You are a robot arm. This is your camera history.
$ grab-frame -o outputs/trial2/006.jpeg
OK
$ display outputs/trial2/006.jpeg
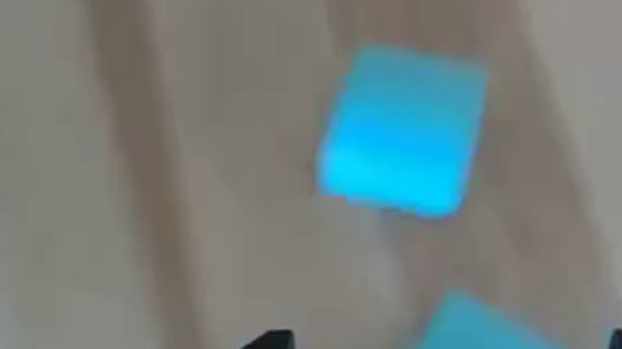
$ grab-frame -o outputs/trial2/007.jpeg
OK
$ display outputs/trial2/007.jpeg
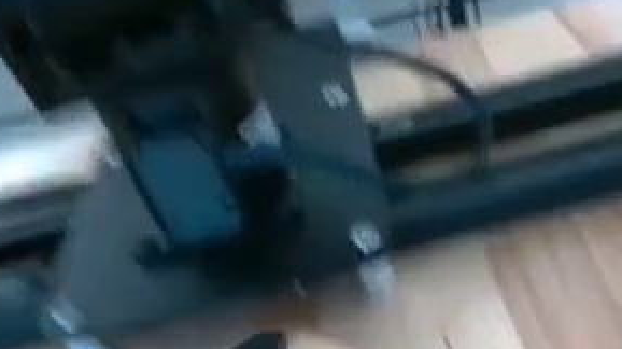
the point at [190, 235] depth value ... 23.1 cm.
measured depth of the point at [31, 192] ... 31.2 cm.
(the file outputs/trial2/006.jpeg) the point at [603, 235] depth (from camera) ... 15.0 cm.
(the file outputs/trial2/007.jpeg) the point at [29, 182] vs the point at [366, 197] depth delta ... 9.2 cm.
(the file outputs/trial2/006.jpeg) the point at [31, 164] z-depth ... 17.0 cm.
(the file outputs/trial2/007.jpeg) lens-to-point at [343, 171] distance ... 22.9 cm.
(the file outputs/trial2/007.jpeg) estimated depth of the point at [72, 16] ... 17.3 cm.
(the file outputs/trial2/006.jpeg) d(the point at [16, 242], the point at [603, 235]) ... 13.2 cm.
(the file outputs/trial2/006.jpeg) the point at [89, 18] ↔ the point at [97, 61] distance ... 1.2 cm.
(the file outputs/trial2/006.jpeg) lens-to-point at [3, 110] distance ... 17.6 cm.
